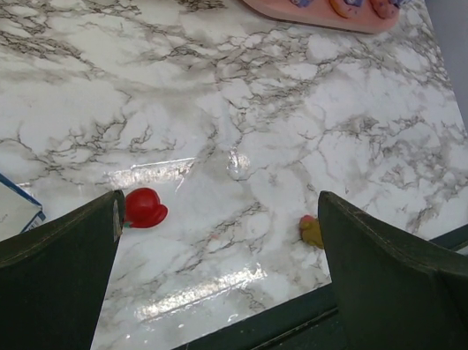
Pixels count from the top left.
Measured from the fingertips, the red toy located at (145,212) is 16.0 cm away.
